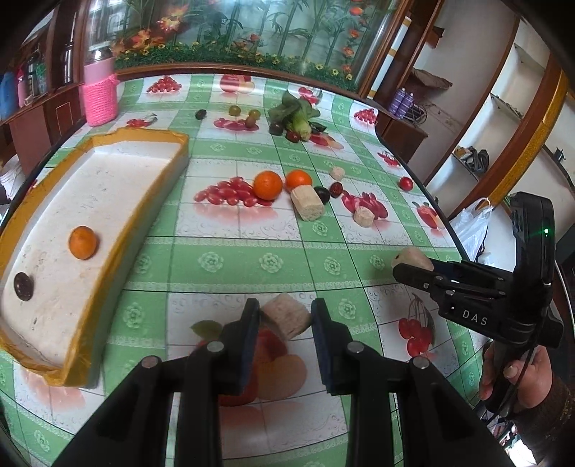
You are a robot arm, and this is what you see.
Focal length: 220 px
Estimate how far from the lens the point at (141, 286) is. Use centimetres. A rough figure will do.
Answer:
16 cm
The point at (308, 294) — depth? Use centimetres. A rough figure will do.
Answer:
20 cm
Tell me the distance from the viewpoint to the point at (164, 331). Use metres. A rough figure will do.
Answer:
0.15 m
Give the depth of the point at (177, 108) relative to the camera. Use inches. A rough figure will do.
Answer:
15 in
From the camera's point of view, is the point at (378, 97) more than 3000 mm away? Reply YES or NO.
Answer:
NO
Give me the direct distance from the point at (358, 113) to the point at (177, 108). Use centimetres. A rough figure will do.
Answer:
49 cm
